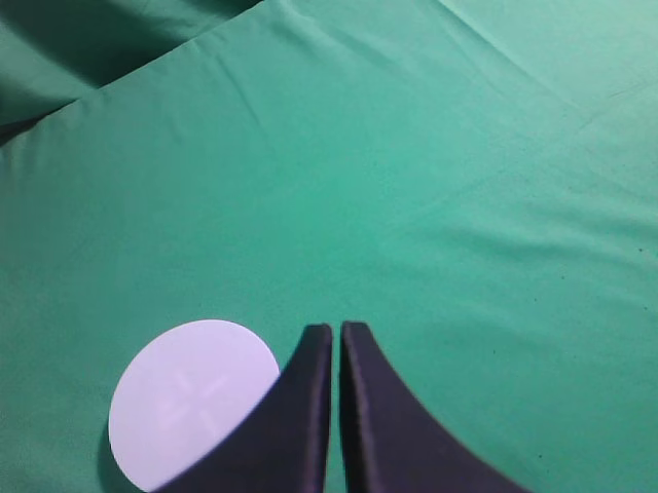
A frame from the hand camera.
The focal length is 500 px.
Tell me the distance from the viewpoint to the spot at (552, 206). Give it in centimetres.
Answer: 36.9
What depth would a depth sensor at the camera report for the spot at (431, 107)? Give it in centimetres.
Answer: 45.0
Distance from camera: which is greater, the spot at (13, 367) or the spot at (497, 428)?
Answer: spot at (13, 367)
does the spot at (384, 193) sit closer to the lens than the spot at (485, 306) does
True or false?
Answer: False
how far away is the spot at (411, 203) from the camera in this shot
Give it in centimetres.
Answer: 40.1
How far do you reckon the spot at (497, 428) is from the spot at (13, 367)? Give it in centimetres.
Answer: 36.9
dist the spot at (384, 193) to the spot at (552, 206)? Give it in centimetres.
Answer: 12.6
